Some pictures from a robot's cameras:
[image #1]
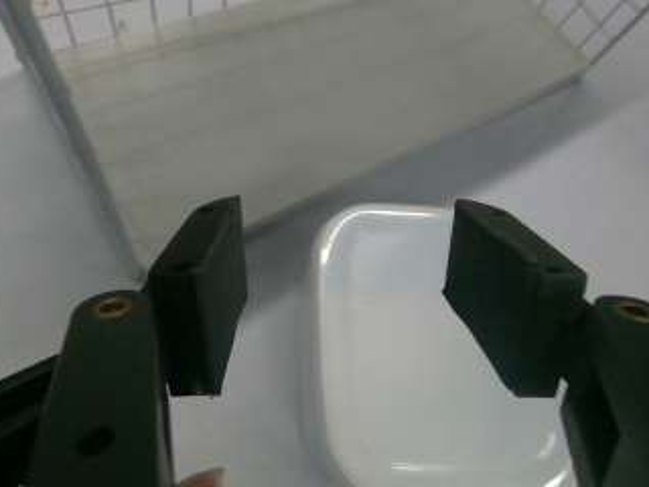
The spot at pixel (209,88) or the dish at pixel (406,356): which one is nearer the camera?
the dish at pixel (406,356)
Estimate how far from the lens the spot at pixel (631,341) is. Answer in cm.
6.7 cm
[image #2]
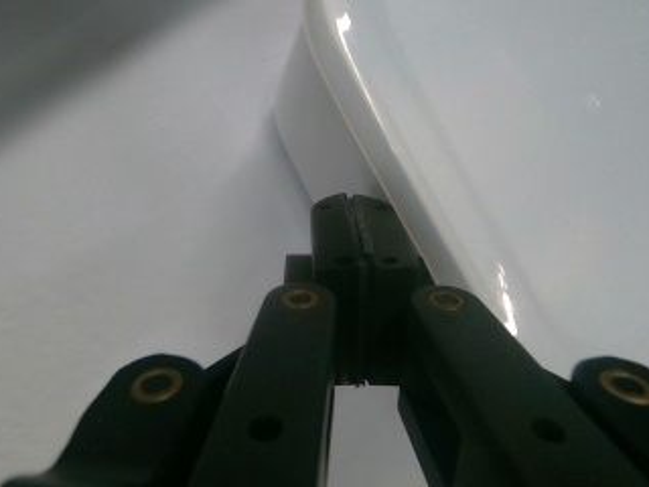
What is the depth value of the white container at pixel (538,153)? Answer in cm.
17.6 cm
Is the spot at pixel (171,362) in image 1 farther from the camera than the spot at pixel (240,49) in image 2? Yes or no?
no
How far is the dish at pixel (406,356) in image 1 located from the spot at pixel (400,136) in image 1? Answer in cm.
16.4 cm
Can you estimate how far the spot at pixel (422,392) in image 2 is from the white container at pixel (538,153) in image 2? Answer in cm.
13.6 cm
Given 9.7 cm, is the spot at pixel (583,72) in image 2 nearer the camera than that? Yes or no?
no
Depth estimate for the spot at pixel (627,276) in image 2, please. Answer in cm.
17.9 cm
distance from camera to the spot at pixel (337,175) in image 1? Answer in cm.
27.0 cm
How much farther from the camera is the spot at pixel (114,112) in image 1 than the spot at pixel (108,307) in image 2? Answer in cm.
12.8 cm
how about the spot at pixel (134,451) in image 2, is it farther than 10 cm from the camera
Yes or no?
no
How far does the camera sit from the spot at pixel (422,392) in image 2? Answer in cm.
7.6 cm
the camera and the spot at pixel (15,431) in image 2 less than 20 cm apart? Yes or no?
yes
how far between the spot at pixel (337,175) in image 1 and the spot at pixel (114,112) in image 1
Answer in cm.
13.6 cm
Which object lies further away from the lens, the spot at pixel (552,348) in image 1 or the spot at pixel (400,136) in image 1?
the spot at pixel (400,136) in image 1
